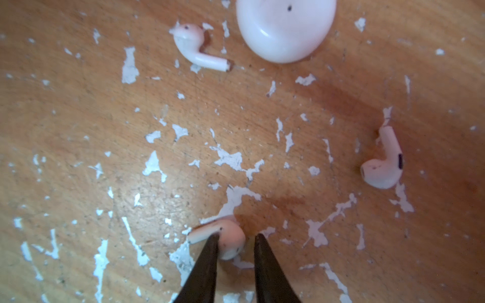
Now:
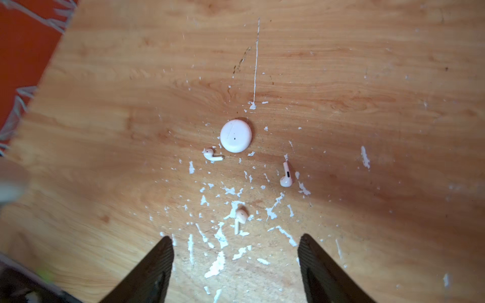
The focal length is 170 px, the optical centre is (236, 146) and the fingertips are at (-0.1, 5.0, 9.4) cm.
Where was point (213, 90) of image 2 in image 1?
out of view
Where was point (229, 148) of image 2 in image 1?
[259, 42]
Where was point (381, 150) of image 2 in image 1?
out of view
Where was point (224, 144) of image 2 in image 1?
[245, 27]
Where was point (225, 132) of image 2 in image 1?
out of view
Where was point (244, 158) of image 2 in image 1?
[284, 86]
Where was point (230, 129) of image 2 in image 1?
out of view
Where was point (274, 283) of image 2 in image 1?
out of view
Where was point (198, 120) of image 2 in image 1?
out of view
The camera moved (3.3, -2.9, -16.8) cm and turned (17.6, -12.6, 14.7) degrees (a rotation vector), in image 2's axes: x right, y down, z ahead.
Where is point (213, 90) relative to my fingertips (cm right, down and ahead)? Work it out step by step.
Match in image 1: out of view, so can't triangulate
Depth by eye ≈ 31.1 cm
Right of the camera ≈ -4.3 cm
Down from the camera ≈ -9.5 cm
Offset = (right, down, depth) − fingertips = (-4.3, -9.5, 31.1) − (-0.1, 5.0, 9.4) = (-4.2, -14.5, 21.7) cm
Is that point where the fingertips would close? no
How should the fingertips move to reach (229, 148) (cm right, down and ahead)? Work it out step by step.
Match in image 1: (259, 42)
Lens distortion: small
With the camera's turn undone = (259, 42) rotated by (-17.6, 12.6, -14.7) degrees = (274, 95)
Disparity in y = 95 − 148 = -53 px
Pixels from centre = 95 − 146 = -51 px
Depth = (focal length × move down − pixels from centre × move ahead) ÷ disparity = (170 × (-2.9) − (-51) × (-16.8)) ÷ (-53) = (-493 − 856.8) ÷ (-53) = -1349.8 ÷ (-53) = 25.5 cm
Right of the camera = (x − centre x) × depth ÷ focal length = (229 − 236) × 25.5 ÷ 170 = -1.1 cm
Down from the camera = (y − centre y) × depth ÷ focal length = (148 − 146) × 25.5 ÷ 170 = 0.3 cm
Offset = (right, down, depth) − fingertips = (-1.1, 0.3, 25.5) − (-0.1, 5.0, 9.4) = (-1.0, -4.7, 16.1) cm
Is that point where the fingertips would close? no
